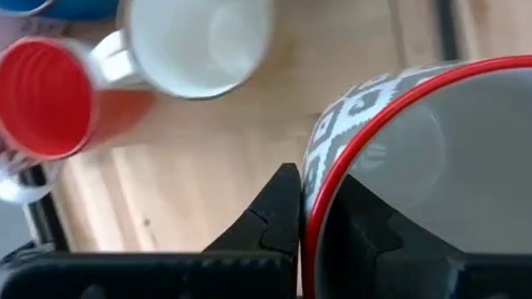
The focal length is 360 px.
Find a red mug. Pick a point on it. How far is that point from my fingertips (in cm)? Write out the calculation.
Where the fingertips would meet: pixel (314, 182), depth ≈ 11.0 cm
Red mug: pixel (61, 106), depth ≈ 28.2 cm
Forward = object depth − fingertip depth = 28.2 − 11.0 = 17.2 cm
Right of the fingertips ≈ -18.2 cm
Down from the fingertips ≈ -2.9 cm
Straight-line distance = √(forward² + right² + down²) = √(17.2² + (-18.2)² + (-2.9)²) = 25.2 cm
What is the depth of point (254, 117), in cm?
37.9
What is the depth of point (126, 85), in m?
0.260
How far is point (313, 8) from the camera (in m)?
0.356
